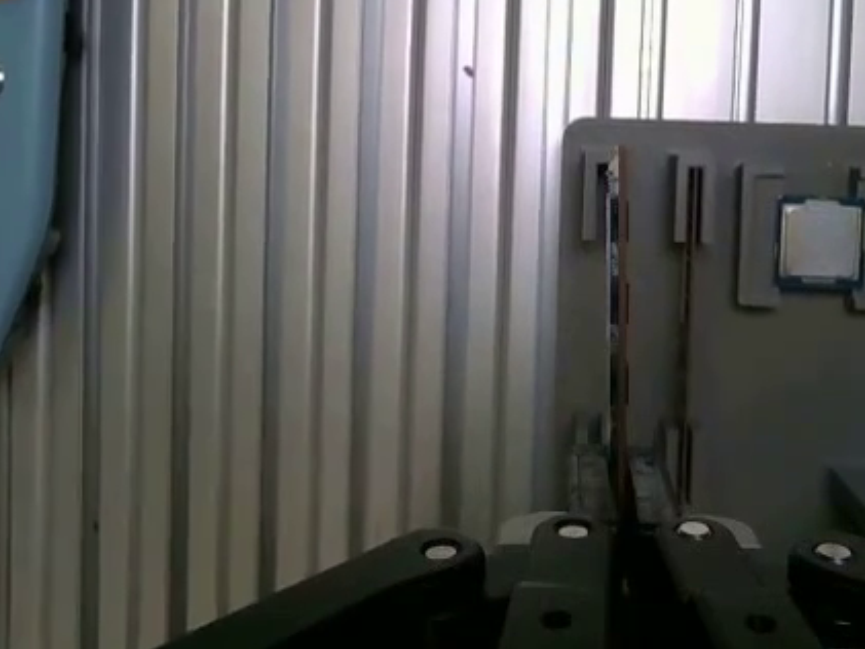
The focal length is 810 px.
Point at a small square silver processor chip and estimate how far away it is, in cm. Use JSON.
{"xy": [822, 231], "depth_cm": 32.3}
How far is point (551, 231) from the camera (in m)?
0.343
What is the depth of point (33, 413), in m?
0.350
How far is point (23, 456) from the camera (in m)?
0.351
